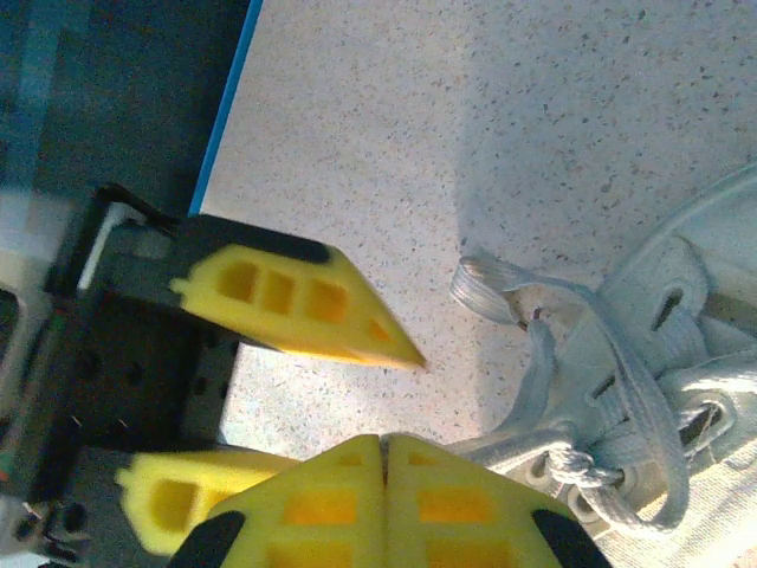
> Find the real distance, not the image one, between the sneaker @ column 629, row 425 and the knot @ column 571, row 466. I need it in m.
0.023
